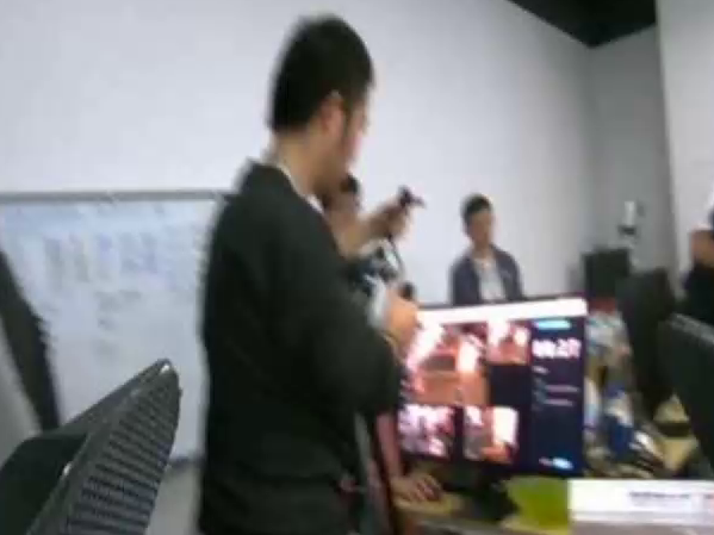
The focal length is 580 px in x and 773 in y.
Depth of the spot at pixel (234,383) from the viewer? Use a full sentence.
The spot at pixel (234,383) sits 0.99 metres from the camera.
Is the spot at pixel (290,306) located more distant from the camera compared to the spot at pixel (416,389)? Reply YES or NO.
NO
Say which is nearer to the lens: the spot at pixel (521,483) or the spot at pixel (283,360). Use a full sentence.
Measured from the camera, the closer of the spot at pixel (521,483) and the spot at pixel (283,360) is the spot at pixel (283,360).
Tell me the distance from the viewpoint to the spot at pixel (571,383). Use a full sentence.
From the lens, the spot at pixel (571,383) is about 1.47 metres away.
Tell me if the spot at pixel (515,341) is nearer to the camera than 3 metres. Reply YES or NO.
YES
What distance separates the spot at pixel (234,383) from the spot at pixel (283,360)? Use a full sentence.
The estimated distance from the spot at pixel (283,360) to the spot at pixel (234,383) is 0.09 metres.
